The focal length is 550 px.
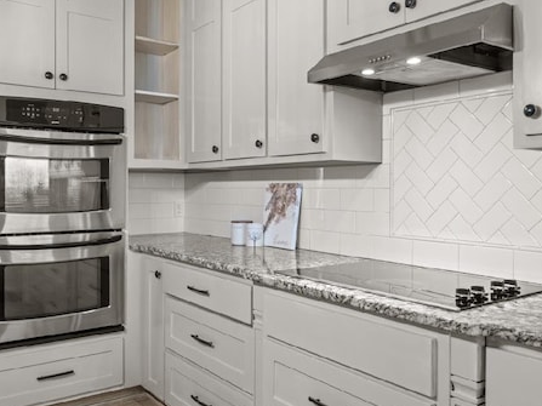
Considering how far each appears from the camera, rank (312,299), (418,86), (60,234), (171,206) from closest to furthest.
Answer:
(312,299), (418,86), (60,234), (171,206)

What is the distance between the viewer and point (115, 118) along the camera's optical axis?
306cm

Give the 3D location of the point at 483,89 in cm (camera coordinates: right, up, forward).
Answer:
(80, 43, 208)

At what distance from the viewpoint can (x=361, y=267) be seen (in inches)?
89.9

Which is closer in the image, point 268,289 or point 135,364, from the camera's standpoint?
point 268,289

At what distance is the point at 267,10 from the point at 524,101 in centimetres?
143

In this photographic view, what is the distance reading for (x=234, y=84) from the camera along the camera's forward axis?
2.89 m

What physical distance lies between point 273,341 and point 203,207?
5.45 feet

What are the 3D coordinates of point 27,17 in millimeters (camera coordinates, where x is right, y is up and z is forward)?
(-1273, 969, 2813)

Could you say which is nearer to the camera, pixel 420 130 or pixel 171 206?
pixel 420 130

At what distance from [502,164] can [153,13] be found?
8.08ft

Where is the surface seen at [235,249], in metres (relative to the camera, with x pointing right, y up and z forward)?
(-0.18, -0.24, 2.87)

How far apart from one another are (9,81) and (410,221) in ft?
6.87

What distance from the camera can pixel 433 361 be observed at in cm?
152

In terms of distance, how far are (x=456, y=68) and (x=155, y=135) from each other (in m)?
2.13

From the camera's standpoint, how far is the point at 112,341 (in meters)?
3.07

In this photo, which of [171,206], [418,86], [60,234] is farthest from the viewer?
[171,206]

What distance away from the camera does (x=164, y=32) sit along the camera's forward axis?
347 cm

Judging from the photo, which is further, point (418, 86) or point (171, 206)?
point (171, 206)

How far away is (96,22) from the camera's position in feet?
9.93

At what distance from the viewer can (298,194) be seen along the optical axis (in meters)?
2.90

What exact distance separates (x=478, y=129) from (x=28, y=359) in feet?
7.95

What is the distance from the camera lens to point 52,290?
9.44 feet
